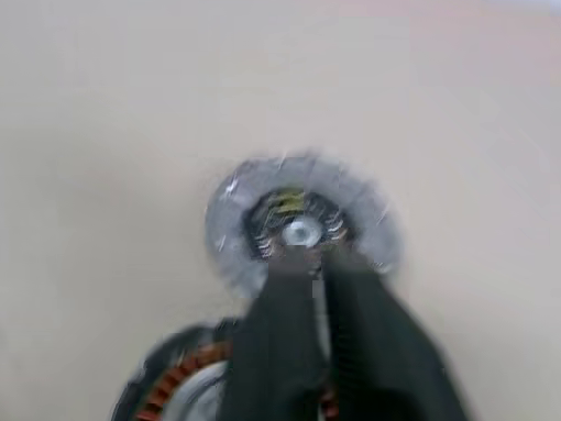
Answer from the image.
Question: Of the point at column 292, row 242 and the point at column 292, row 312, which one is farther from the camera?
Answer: point at column 292, row 242

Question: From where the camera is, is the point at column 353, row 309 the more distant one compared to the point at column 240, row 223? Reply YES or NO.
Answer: NO

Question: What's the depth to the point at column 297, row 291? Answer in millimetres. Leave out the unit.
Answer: 73

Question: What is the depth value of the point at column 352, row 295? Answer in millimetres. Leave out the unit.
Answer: 72

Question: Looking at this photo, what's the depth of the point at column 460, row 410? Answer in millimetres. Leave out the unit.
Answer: 62

